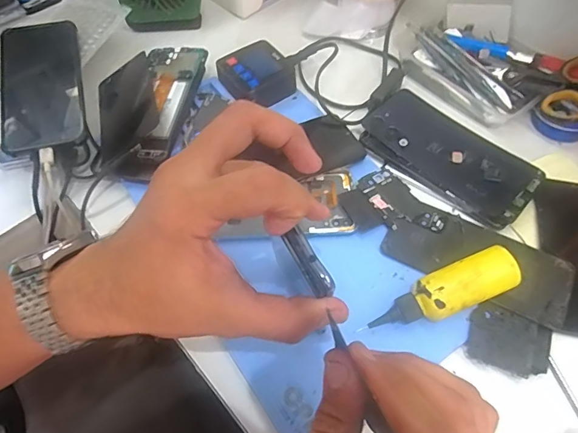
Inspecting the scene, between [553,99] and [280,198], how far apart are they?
0.387 metres

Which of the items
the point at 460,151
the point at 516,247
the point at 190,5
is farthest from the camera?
the point at 190,5

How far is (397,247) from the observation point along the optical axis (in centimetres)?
40.5

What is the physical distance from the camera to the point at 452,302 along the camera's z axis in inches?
13.67

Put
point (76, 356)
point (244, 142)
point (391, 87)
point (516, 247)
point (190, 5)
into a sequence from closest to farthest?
1. point (244, 142)
2. point (516, 247)
3. point (391, 87)
4. point (190, 5)
5. point (76, 356)

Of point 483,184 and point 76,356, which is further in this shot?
point 76,356

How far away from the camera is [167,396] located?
0.508 metres

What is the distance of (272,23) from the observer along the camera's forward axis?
61.0cm

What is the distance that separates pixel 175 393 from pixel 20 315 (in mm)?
299

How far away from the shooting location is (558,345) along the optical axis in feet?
1.215

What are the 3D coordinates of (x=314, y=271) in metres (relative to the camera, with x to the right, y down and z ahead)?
(0.013, 0.028, 0.228)

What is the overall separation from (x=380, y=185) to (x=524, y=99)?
191mm

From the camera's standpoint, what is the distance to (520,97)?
48.6 cm

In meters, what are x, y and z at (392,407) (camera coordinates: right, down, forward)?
(0.041, 0.075, 0.178)

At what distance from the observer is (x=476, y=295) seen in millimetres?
352

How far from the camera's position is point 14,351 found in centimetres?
26.4

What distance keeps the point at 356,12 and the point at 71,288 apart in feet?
1.504

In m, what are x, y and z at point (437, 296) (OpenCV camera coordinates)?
(0.115, 0.062, 0.347)

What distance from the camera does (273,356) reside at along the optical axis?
35.7 cm

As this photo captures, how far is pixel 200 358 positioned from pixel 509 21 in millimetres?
488

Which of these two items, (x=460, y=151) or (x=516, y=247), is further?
(x=460, y=151)

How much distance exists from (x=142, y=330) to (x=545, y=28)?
523 mm

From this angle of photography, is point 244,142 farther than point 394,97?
No
